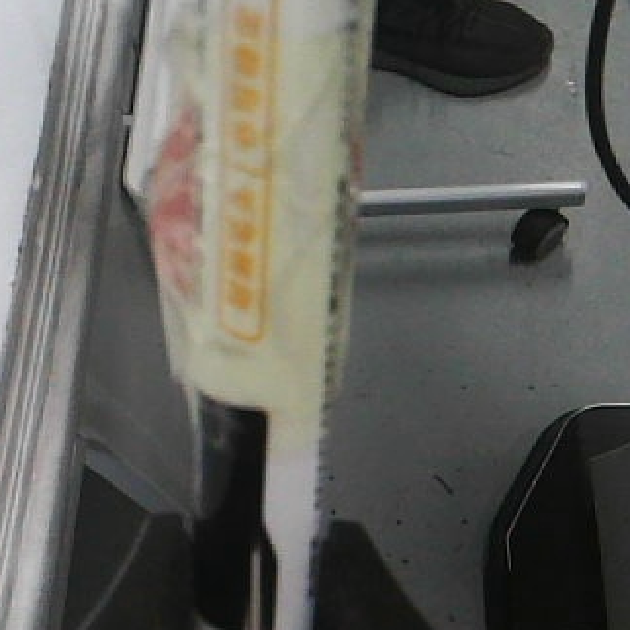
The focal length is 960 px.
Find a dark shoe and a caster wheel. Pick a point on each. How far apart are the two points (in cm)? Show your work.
Dark shoe: pixel (452, 14), depth ≈ 120.8 cm
Caster wheel: pixel (531, 237), depth ≈ 110.6 cm
Gap in the image plane ≈ 29.5 cm
Depth gap = 120.8 - 110.6 = 10.2 cm
Straight-line distance = sqrt(gap in the image plane^2 + depth gap^2) = sqrt(29.5^2 + 10.2^2) = 31.2 cm
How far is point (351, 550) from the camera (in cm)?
10.4
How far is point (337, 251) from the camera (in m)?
0.09
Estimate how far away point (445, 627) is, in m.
0.97
